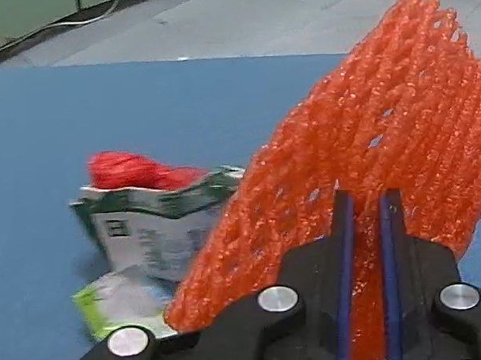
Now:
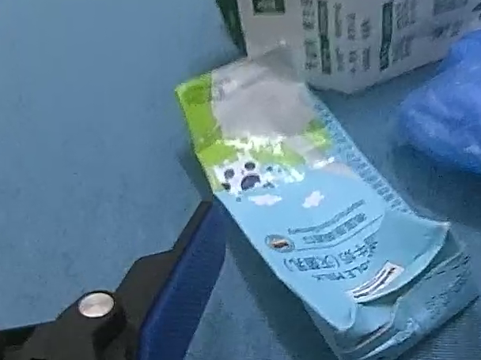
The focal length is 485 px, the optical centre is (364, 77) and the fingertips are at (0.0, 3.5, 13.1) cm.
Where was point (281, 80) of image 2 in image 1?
[136, 286]
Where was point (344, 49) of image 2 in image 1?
[170, 257]
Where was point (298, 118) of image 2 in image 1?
[151, 307]
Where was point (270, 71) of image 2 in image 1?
[128, 280]
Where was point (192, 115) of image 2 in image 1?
[86, 312]
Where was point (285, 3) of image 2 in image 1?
[129, 231]
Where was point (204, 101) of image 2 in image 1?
[92, 302]
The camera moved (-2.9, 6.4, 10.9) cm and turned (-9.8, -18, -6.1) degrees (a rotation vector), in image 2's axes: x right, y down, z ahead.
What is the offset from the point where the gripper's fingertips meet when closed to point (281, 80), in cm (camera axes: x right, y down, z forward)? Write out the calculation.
In image 1: (136, 286)
Lens distortion: too large to triangulate
Depth by eye ≈ 17.7 cm
Right of the camera = (x - centre x) · depth / focal length = (281 - 364) · 17.7 / 485 = -3.0 cm
Down from the camera = (y - centre y) · depth / focal length = (80 - 77) · 17.7 / 485 = 0.1 cm
Offset = (right, down, depth) - fingertips = (-3.0, 0.1, 17.7) - (0.0, 3.5, 13.1) = (-3.0, -3.4, 4.6) cm
Between the fingers? no
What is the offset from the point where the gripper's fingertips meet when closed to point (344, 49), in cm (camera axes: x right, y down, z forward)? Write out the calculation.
In image 1: (170, 257)
Lens distortion: too large to triangulate
Depth by eye ≈ 19.7 cm
Right of the camera = (x - centre x) · depth / focal length = (344 - 364) · 19.7 / 485 = -0.8 cm
Down from the camera = (y - centre y) · depth / focal length = (49 - 77) · 19.7 / 485 = -1.1 cm
Offset = (right, down, depth) - fingertips = (-0.8, -1.1, 19.7) - (0.0, 3.5, 13.1) = (-0.8, -4.6, 6.6) cm
Between the fingers? no
